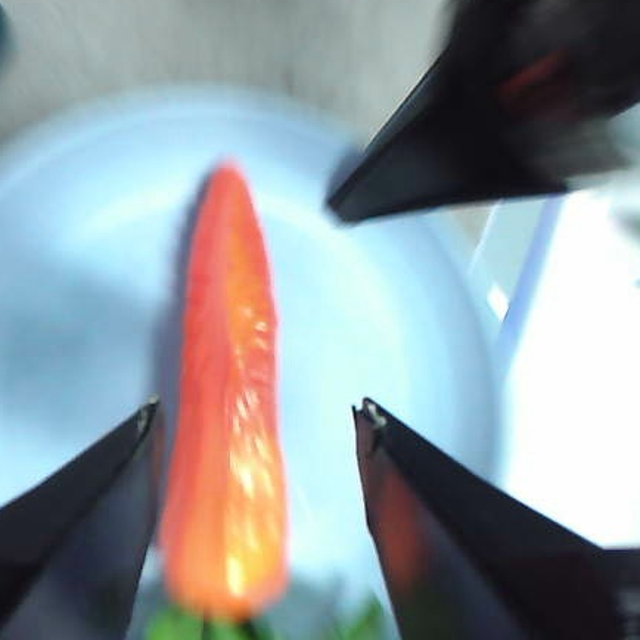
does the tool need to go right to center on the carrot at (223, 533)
No.
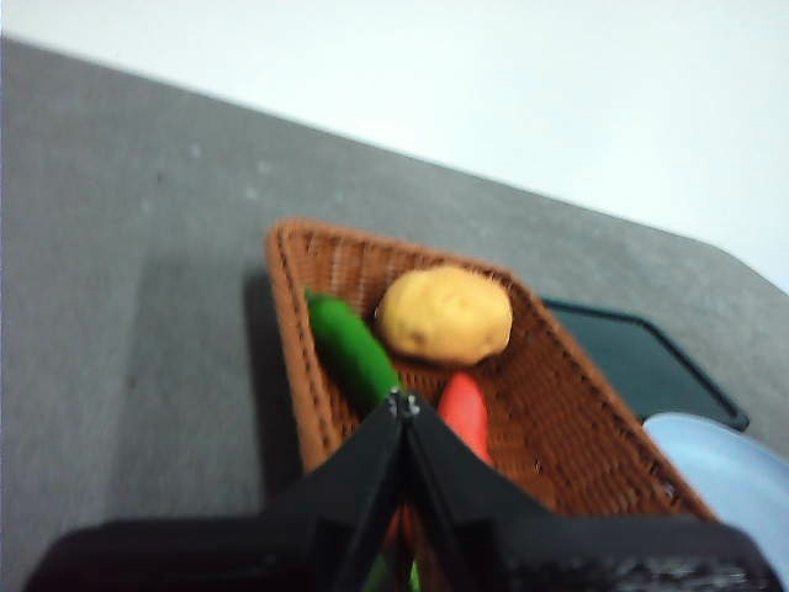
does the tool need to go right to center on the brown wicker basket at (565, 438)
Yes.
